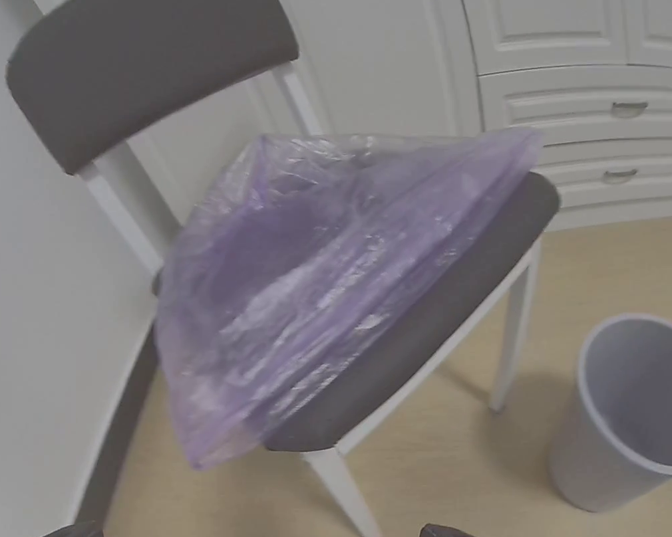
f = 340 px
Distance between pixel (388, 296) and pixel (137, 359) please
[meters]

~0.881 m

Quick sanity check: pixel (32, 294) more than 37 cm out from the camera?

yes

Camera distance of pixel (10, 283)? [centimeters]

~52.8 cm

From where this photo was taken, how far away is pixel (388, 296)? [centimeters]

~23.3 cm

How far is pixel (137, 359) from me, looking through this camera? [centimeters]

~84.5 cm

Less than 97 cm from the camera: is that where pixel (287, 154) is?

yes

